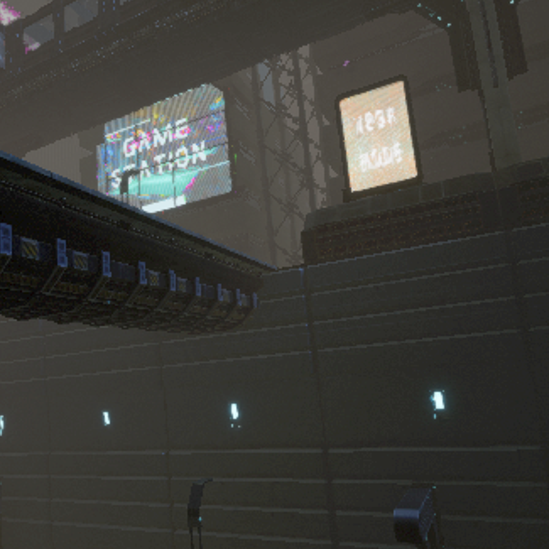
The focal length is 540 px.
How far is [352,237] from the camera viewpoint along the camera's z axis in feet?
61.2

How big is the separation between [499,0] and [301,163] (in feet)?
83.5

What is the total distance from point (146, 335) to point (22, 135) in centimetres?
1661

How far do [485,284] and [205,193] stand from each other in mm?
19548

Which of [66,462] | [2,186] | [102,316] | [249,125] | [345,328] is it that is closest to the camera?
[2,186]

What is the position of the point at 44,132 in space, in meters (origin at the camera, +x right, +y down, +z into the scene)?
(-13.20, -8.08, 29.61)

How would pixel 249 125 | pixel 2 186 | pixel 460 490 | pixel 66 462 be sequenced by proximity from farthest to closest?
1. pixel 249 125
2. pixel 66 462
3. pixel 460 490
4. pixel 2 186

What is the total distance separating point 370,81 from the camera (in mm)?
30234

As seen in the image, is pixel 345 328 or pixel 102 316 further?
pixel 345 328

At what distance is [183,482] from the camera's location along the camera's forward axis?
1903 cm

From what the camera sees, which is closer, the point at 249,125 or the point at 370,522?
the point at 370,522

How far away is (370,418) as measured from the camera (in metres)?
17.4

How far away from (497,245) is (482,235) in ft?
1.65

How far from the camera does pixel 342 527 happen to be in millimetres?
16961

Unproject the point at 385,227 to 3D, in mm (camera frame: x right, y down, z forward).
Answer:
(3468, -1481, 18590)

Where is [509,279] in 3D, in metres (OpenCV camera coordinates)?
(6.41, 0.21, 16.49)

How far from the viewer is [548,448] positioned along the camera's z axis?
15930 millimetres

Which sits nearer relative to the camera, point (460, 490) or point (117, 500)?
point (460, 490)

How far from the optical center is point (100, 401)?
69.0 ft

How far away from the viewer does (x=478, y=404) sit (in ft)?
54.0

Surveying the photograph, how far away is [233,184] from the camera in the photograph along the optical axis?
105ft

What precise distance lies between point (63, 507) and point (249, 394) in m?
9.60

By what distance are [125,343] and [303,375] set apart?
7.41 m
